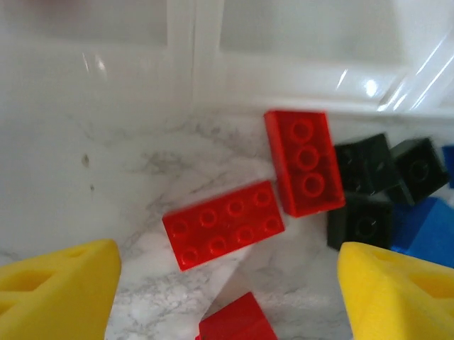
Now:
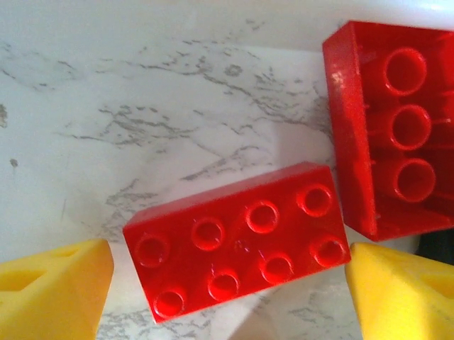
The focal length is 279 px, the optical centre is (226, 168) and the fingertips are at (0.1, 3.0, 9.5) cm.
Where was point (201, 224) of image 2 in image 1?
[204, 213]
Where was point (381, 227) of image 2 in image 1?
[298, 209]
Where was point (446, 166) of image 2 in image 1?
[328, 177]
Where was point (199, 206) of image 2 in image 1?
[203, 204]
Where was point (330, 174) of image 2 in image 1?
[270, 184]
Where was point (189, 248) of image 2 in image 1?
[198, 227]
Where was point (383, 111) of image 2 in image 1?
[293, 150]
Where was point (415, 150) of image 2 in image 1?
[312, 169]
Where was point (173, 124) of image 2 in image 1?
[183, 161]
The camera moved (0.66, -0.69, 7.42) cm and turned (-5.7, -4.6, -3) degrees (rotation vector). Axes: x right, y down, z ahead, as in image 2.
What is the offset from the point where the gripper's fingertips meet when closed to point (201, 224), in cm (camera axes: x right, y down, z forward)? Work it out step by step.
Match in image 1: (204, 213)
Lens distortion: small
Corrected for the turn = (204, 213) rotated by (5.7, 4.6, 3) degrees = (225, 184)
Disparity in y = 184 − 224 = -40 px
Pixels from centre = 184 − 168 = 16 px
Depth = (focal length × move down − pixels from centre × move ahead) ÷ disparity = (279 × (-0.69) − 16 × 7.42) ÷ (-40) = (-192.51 − 118.72) ÷ (-40) = -311.23 ÷ (-40) = 7.8 cm
Right of the camera = (x − centre x) × depth ÷ focal length = (201 − 226) × 7.8 ÷ 279 = -0.7 cm
Down from the camera = (y − centre y) × depth ÷ focal length = (224 − 168) × 7.8 ÷ 279 = 1.6 cm
From the fingertips = (right, down, depth) − fingertips = (-0.7, 1.6, 7.8) − (0.1, 3.0, 9.5) = (-0.8, -1.4, -1.7) cm
Would the fingertips close on that exact spot? no
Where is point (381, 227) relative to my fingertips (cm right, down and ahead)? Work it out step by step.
Match in image 1: (298, 209)
Lens distortion: small
Corrected for the turn = (298, 209) rotated by (5.7, 4.6, 3) degrees = (320, 186)
Disparity in x = 320 − 381 = -61 px
Pixels from centre = 320 − 226 = 94 px
Depth = (focal length × move right − pixels from centre × move ahead) ÷ disparity = (279 × 0.66 − 94 × 7.42) ÷ (-61) = (184.14 − 697.48) ÷ (-61) = -513.34 ÷ (-61) = 8.4 cm
Right of the camera = (x − centre x) × depth ÷ focal length = (381 − 226) × 8.4 ÷ 279 = 4.7 cm
Down from the camera = (y − centre y) × depth ÷ focal length = (227 − 168) × 8.4 ÷ 279 = 1.8 cm
From the fingertips = (right, down, depth) − fingertips = (4.7, 1.8, 8.4) − (0.1, 3.0, 9.5) = (4.6, -1.2, -1.1) cm
Would the fingertips close on that exact spot? maybe
